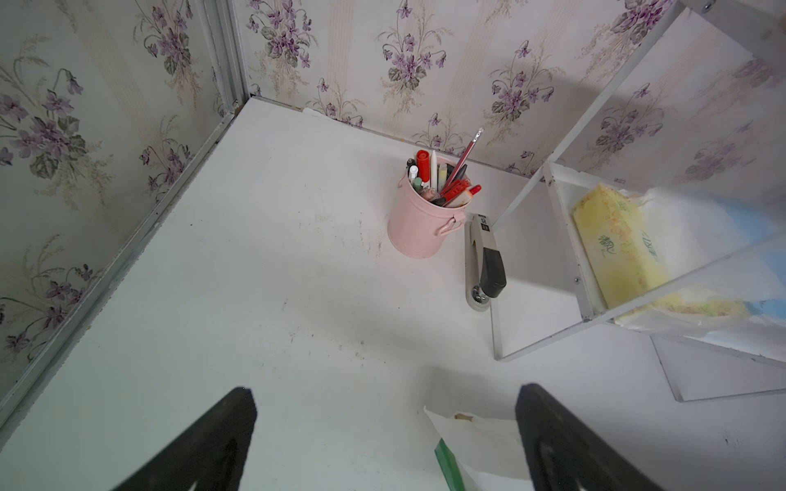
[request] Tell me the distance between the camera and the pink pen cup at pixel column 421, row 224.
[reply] Approximately 36.8 centimeters
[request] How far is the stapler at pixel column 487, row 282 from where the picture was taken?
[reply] Approximately 37.2 centimeters
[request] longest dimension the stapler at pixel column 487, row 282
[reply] Approximately 14.2 centimeters
